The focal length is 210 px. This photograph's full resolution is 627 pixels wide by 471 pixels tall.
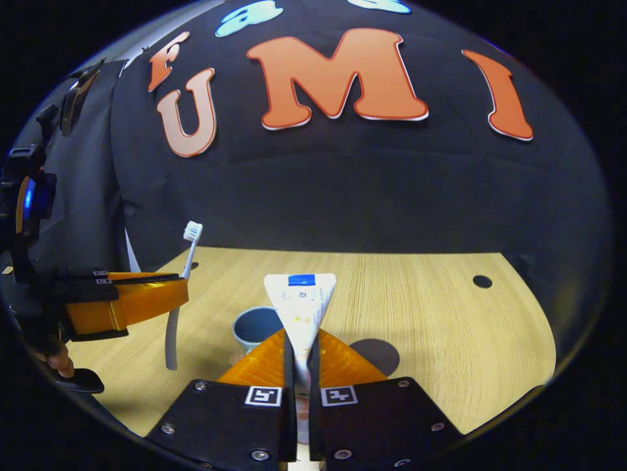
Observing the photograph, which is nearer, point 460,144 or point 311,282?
point 311,282

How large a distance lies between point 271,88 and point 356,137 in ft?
0.788

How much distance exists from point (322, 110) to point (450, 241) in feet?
1.696

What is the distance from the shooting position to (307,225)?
22.92 inches

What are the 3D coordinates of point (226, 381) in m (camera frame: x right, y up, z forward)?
(-0.041, -0.081, 0.071)

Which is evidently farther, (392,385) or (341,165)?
(341,165)

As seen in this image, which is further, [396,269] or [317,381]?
[396,269]

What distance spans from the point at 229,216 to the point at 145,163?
1.438 ft

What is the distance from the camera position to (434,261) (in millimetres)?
557

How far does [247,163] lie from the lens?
1.662 ft

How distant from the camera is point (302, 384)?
8.7 centimetres

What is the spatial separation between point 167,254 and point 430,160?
103.6 centimetres

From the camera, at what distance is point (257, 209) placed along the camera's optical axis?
582 millimetres

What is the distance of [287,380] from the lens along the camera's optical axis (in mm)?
77

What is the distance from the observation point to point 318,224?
57.6 cm

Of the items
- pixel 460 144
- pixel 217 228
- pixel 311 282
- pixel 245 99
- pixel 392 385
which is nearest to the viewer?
pixel 392 385

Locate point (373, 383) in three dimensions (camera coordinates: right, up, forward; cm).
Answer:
(2.8, -7.3, 6.7)

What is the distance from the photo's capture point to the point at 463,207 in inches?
17.46

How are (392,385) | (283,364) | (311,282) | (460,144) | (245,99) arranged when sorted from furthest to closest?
(245,99) > (460,144) > (311,282) > (283,364) > (392,385)

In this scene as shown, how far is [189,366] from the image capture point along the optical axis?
29.7 cm

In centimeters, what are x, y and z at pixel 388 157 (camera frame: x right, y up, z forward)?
(17.4, 20.0, 42.3)

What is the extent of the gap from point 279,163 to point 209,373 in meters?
0.567

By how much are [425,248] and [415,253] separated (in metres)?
0.036
